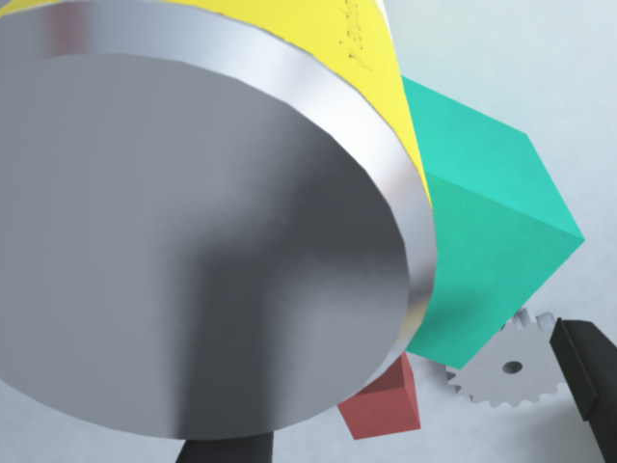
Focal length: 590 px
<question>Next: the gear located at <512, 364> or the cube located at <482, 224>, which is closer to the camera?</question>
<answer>The cube.</answer>
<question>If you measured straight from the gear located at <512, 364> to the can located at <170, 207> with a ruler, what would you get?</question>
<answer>21.0 cm.</answer>
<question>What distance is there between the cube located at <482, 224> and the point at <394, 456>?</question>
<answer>19.1 cm.</answer>
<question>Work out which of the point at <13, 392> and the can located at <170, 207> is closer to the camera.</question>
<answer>The can located at <170, 207>.</answer>
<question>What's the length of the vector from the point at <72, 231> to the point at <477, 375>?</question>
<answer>20.5 cm.</answer>
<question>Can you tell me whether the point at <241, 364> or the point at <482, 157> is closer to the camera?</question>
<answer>The point at <241, 364>.</answer>
